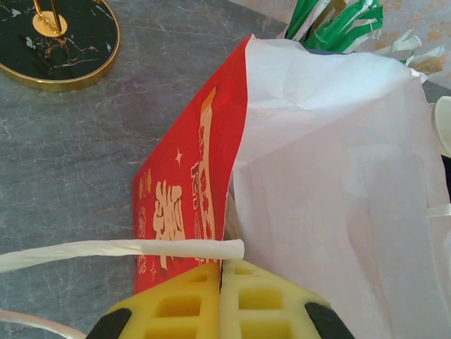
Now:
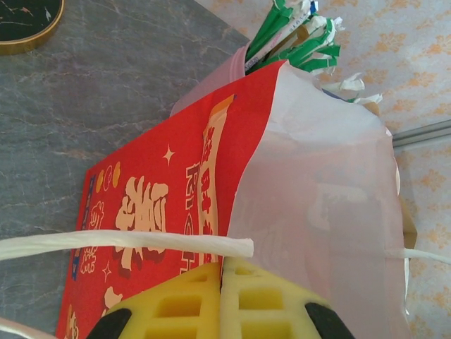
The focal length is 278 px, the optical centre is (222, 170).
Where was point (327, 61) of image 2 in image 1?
[370, 25]
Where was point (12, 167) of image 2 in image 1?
[99, 179]
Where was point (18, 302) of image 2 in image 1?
[119, 290]
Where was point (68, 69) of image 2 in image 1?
[130, 89]
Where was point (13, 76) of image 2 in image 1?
[90, 104]
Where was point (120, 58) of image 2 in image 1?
[171, 70]
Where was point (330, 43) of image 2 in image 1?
[372, 6]
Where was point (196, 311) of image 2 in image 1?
on the gripper
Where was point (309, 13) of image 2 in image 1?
out of view
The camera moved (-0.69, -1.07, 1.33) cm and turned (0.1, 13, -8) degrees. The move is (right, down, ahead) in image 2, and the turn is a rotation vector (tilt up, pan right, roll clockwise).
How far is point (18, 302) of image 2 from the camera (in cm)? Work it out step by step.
In image 1: (119, 290)
Lens distortion: small
With the camera's turn undone = (119, 290) rotated by (-0.1, -13, 8) degrees = (20, 284)
Shift in y = 284 - 302 = -18 px
Pixels from centre = 284 - 170 = 114 px
Depth = (focal length · move down - pixels from centre · move ahead) / shift = (278 · (-1.07) - 114 · 1.33) / (-18) = (-297.46 - 151.62) / (-18) = -449.08 / (-18) = 24.9 cm
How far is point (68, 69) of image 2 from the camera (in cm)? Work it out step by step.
In image 1: (130, 89)
Lens distortion: small
With the camera's turn undone = (130, 89) rotated by (-0.1, -13, 8) degrees = (67, 63)
Shift in y = 63 - 69 = -6 px, too small to triangulate
Estimated depth ≈ 31.8 cm
